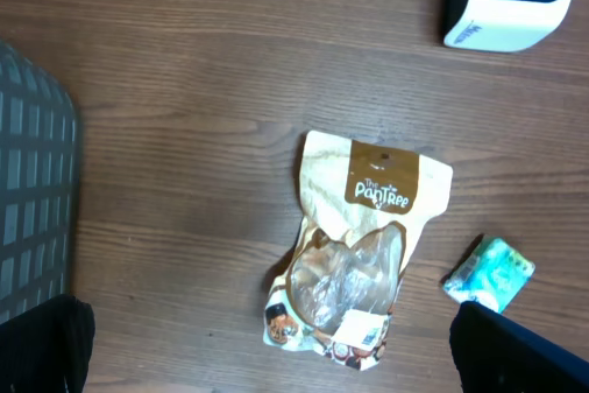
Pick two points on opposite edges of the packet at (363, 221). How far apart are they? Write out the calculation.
Actual size ~ 21.3 cm
Edges: (331, 359), (382, 147)
Apparent size = sqrt((382 - 331)**2 + (359 - 147)**2) = 218 px
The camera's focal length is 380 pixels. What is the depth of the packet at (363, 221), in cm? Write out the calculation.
Distance from the camera = focal length * actual size / apparent size = 380 * 21.3 / 218 = 37.1 cm
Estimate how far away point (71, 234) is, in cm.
38.4
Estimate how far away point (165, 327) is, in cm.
39.7
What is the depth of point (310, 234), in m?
0.383
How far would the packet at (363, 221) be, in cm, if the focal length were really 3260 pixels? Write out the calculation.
Distance from the camera = focal length * actual size / apparent size = 3260 * 21.3 / 218 = 318.5 cm
